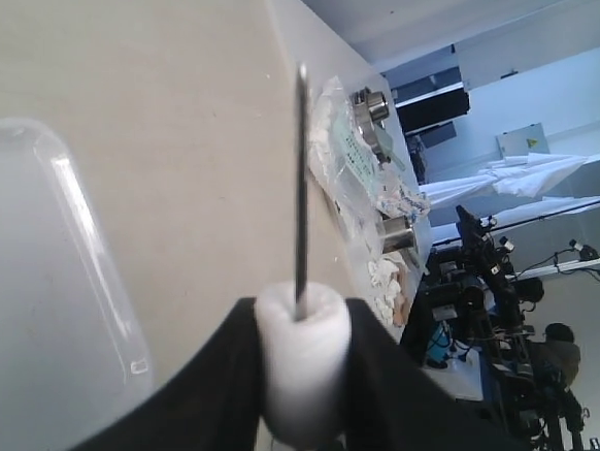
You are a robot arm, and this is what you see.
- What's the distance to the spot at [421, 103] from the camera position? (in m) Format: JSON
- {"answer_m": 5.30}
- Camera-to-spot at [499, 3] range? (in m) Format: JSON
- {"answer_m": 1.83}
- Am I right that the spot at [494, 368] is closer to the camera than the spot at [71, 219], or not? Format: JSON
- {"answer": false}
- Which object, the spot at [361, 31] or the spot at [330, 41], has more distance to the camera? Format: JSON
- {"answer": "spot at [361, 31]"}
